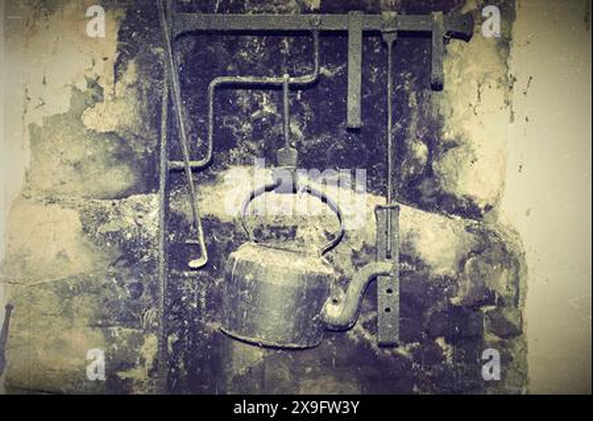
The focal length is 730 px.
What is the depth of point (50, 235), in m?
1.756
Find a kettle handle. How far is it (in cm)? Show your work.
Location: (303, 189)
Endpoints: (245, 199), (343, 222)
Size in the image = sqrt((343 - 245)^2 + (222 - 199)^2) = 101 px
Physical size: about 22.9 cm
Distance = focal length * physical size / size in the image = 730 * 22.9 / 101 = 165.5 cm
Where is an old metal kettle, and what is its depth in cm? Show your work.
Location: (289, 289)
Endpoints: (223, 300), (390, 272)
Size in the image = sqrt((390 - 223)^2 + (300 - 272)^2) = 169 px
Physical size: about 38.1 cm
Distance = focal length * physical size / size in the image = 730 * 38.1 / 169 = 164.6 cm
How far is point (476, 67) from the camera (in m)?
1.735
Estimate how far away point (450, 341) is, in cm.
176.7
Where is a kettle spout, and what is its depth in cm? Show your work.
Location: (353, 296)
Endpoints: (328, 326), (382, 261)
Size in the image = sqrt((382 - 328)^2 + (326 - 261)^2) = 85 px
Physical size: about 19.5 cm
Distance = focal length * physical size / size in the image = 730 * 19.5 / 85 = 167.5 cm
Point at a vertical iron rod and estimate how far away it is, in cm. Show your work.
Location: (162, 246)
Endpoints: (162, 391), (165, 66)
Size in the image = sqrt((165 - 162)^2 + (391 - 66)^2) = 325 px
Physical size: about 77.6 cm
Distance = focal length * physical size / size in the image = 730 * 77.6 / 325 = 174.3 cm
